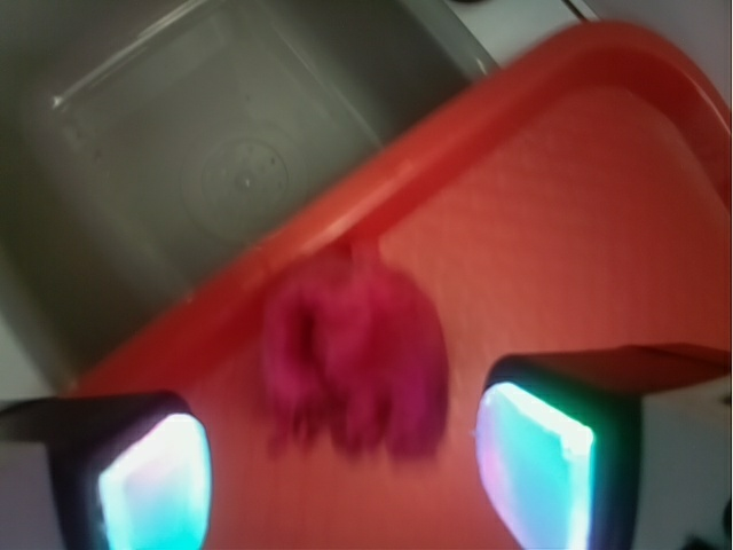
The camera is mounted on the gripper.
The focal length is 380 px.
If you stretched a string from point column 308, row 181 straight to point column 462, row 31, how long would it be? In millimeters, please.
Roughly 80 millimeters in a straight line.
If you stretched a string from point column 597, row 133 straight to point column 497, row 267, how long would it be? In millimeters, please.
Roughly 57 millimeters in a straight line.
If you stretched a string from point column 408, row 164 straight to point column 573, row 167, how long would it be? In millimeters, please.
Roughly 60 millimeters in a straight line.
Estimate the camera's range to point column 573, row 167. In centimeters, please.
That's 11.4 centimeters.
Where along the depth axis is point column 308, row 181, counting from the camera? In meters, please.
Somewhere near 0.163 meters.
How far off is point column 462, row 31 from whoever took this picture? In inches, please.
The camera is 4.8 inches from point column 462, row 31.
